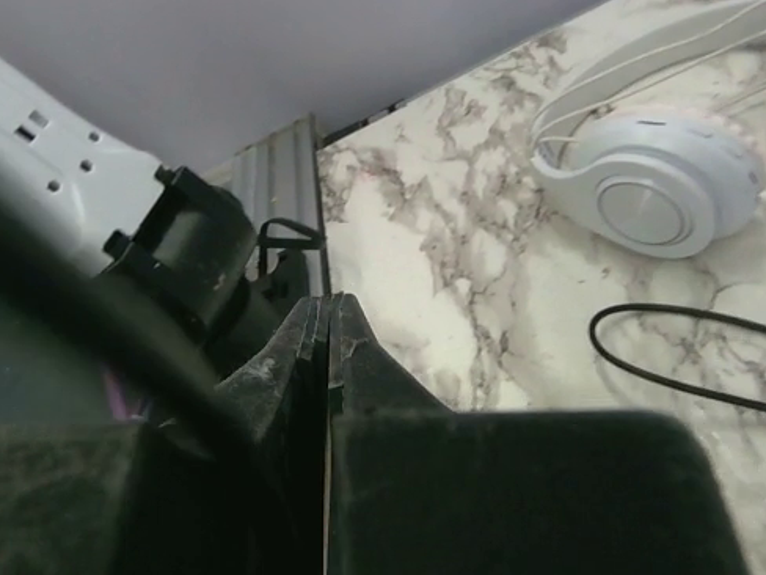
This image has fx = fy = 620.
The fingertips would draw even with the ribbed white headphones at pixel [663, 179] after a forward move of 11.7 cm.
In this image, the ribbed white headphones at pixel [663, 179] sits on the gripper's right.
